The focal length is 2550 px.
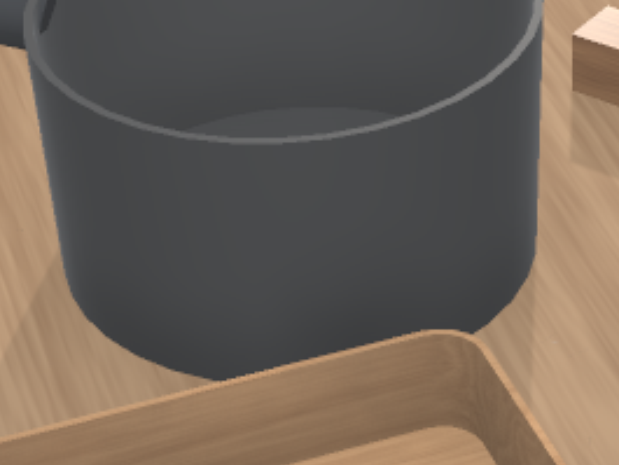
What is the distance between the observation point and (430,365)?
78.1cm

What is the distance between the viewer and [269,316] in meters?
0.804

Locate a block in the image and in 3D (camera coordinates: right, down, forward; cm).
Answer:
(606,57), at (10.9, -6.5, 93.8)

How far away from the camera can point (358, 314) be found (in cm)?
80.6

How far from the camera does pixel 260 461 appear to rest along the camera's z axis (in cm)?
78.0

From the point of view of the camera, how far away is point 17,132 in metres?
0.954

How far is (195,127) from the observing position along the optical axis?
943mm

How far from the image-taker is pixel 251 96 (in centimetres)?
94.5

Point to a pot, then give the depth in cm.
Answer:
[246, 59], 93.7 cm

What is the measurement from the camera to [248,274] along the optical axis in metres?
0.795
